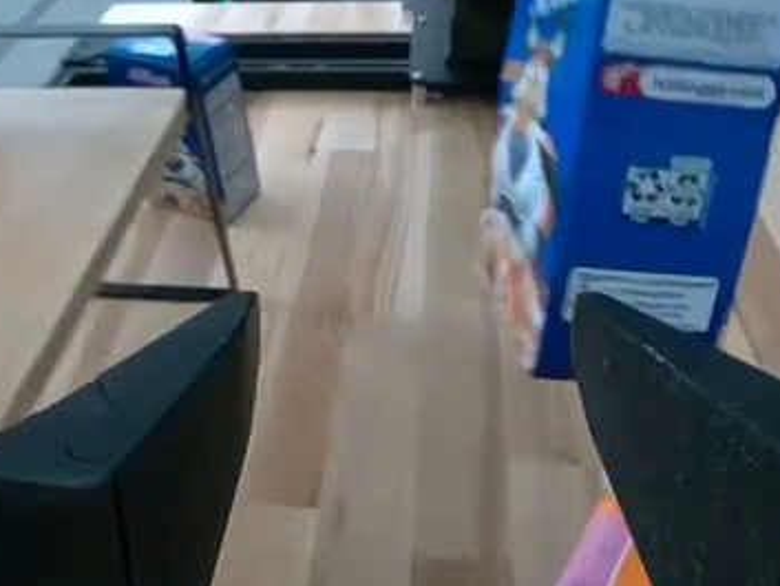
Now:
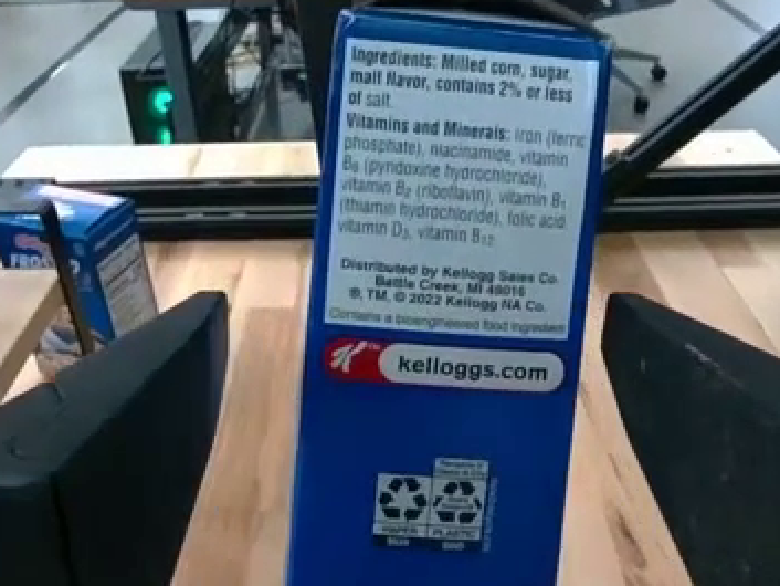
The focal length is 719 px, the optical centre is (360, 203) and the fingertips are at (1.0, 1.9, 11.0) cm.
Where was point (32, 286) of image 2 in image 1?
[162, 102]
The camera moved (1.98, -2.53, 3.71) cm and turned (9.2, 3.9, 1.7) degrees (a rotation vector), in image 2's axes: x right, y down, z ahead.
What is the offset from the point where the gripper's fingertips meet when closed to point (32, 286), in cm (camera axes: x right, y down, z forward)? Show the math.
Match in image 1: (162, 102)
Lens distortion: small
Corrected for the turn = (162, 102) rotated by (-9.2, -3.9, -1.7) degrees = (109, 224)
Disparity in x = 109 - 32 = 77 px
Pixels from centre = 109 - 360 = -251 px
Depth = (focal length × move right - pixels from centre × move ahead) / disparity = (719 × 1.98 - (-251) × 3.71) / 77 = (1423.62 - (-931.21)) / 77 = 2354.83 / 77 = 30.6 cm
Right of the camera = (x - centre x) × depth / focal length = (32 - 360) × 30.6 / 719 = -14.0 cm
Down from the camera = (y - centre y) × depth / focal length = (286 - 203) × 30.6 / 719 = 3.5 cm
From the fingertips = (right, down, depth) - fingertips = (-14.0, 3.5, 30.6) - (1.0, 1.9, 11.0) = (-15.0, 1.6, 19.6) cm
Would the fingertips close on that exact spot? no
